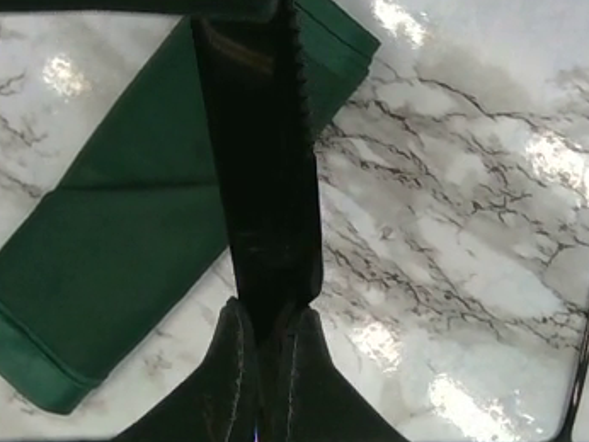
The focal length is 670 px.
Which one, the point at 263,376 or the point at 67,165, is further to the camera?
the point at 67,165

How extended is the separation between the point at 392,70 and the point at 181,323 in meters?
0.164

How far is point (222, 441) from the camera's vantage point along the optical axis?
3.06 inches

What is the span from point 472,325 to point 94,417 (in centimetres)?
21.0

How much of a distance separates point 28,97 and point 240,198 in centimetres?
26.0

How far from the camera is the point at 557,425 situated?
0.310 metres

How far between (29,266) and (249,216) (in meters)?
0.239

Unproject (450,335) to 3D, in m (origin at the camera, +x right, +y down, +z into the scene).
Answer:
(0.074, 0.055, 0.315)

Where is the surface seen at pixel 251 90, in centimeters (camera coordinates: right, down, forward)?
(-0.7, -2.2, 11.5)

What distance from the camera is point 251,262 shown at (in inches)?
5.25

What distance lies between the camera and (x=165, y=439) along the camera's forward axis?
0.259 ft

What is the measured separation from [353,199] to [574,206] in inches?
3.89

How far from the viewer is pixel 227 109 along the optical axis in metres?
0.117

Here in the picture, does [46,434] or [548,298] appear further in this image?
[46,434]

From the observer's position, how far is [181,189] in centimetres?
31.0

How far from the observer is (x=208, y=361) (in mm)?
108

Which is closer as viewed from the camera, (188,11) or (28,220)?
(188,11)

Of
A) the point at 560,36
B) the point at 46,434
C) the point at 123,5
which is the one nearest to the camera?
the point at 123,5

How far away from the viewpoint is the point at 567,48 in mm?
285

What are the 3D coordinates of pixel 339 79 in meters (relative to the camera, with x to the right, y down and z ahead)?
(0.019, -0.059, 0.281)

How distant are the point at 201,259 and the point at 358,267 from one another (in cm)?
7.5

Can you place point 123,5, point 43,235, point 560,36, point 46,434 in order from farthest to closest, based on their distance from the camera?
point 46,434 > point 43,235 > point 560,36 > point 123,5

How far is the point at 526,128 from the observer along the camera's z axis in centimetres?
29.3
